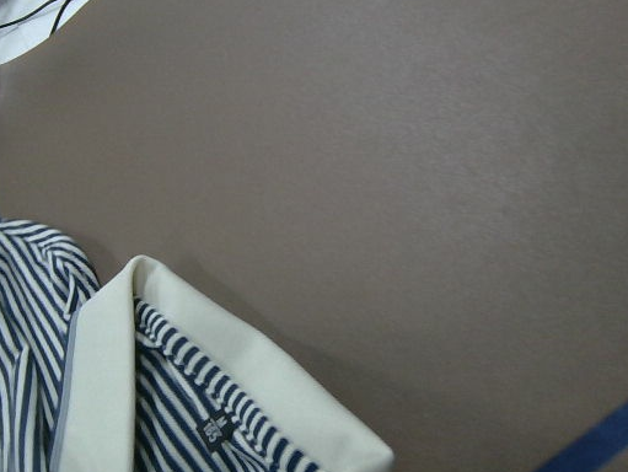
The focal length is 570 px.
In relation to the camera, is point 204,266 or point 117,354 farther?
point 204,266

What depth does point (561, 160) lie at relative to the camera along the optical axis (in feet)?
0.701

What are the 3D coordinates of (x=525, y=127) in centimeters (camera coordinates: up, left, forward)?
(4.3, -8.3, 22.5)

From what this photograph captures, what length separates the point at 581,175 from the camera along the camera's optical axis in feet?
0.684

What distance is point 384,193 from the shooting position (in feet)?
0.788

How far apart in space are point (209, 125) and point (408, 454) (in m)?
0.191

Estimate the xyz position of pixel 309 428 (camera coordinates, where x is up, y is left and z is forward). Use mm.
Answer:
(-62, 2, 184)

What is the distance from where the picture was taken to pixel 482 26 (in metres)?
0.252

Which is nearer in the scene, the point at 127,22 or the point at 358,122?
the point at 358,122

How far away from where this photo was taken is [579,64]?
0.740 feet

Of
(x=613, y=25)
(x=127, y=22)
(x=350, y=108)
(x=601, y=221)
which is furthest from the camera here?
(x=127, y=22)

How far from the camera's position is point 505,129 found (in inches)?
8.99

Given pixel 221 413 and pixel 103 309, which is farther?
pixel 103 309

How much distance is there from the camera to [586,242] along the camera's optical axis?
0.651ft

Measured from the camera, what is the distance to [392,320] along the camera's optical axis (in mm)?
216

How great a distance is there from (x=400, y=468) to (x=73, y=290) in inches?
6.93

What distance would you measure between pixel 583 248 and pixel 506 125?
0.195 feet

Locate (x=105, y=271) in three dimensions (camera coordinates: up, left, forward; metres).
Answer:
(-0.018, 0.108, 0.293)

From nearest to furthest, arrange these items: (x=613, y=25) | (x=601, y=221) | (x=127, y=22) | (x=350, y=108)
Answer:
1. (x=601, y=221)
2. (x=613, y=25)
3. (x=350, y=108)
4. (x=127, y=22)

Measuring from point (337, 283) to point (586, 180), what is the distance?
101 millimetres

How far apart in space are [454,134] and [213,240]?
0.120m

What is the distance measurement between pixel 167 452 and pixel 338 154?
143 millimetres

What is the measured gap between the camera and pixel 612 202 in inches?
7.88
